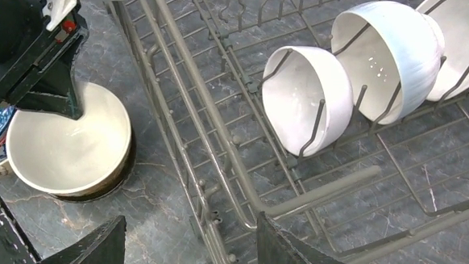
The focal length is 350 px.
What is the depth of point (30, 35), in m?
0.259
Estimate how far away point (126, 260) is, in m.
0.376
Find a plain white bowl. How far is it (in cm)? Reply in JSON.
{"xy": [308, 81], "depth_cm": 35.2}
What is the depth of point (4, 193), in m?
0.405
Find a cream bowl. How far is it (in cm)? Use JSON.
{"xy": [68, 153], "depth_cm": 36.7}
